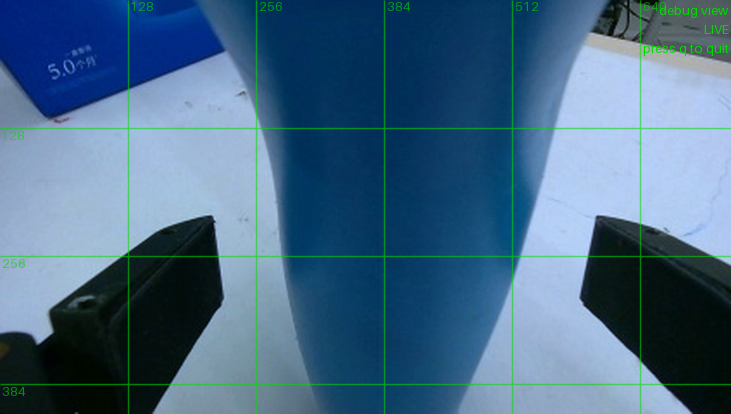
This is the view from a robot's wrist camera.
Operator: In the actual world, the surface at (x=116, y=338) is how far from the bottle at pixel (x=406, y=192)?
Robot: 5.0 cm.
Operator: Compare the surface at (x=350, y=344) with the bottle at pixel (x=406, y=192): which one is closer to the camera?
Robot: The bottle at pixel (x=406, y=192).
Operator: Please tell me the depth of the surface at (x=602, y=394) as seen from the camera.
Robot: 13.3 cm.
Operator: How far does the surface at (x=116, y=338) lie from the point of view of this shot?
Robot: 5.6 cm.
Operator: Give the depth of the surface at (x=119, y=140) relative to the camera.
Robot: 26.0 cm.
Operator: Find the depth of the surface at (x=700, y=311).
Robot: 6.5 cm.
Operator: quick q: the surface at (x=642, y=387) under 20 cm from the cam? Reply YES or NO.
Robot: YES.
